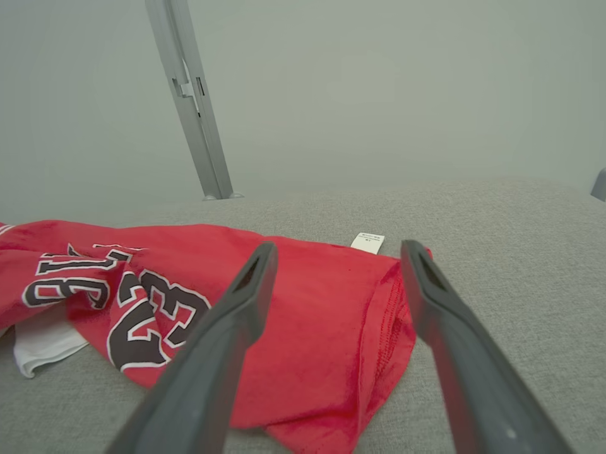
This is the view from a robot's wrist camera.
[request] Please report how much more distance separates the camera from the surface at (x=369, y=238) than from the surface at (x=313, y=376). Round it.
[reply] 12 cm
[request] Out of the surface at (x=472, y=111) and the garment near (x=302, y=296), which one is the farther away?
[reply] The surface at (x=472, y=111)
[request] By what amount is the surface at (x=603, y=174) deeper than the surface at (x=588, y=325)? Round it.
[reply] 50 cm
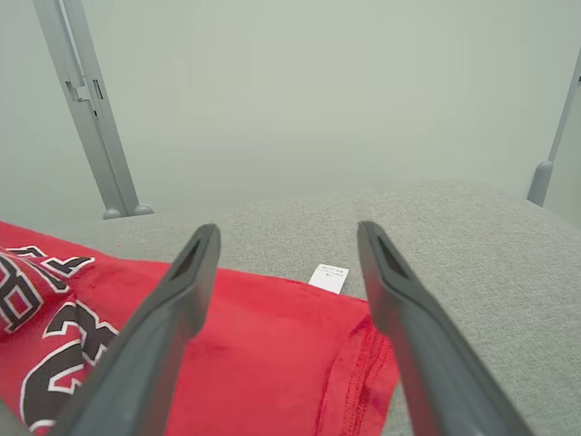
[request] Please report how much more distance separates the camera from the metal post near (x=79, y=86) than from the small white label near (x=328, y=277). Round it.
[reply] 31 cm
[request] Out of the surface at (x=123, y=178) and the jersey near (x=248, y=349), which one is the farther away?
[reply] The surface at (x=123, y=178)
